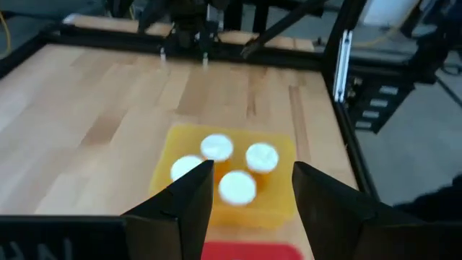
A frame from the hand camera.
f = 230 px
[request] How wide is the white cap at (238, 185) where the fingers would close on it, in inches? No need to be exact. Format: JSON
[reply] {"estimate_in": 2}
[request] Can you tell how far the white cap at (238, 185) is from the camera, in inches? No need to be exact. Format: JSON
[reply] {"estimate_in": 11}
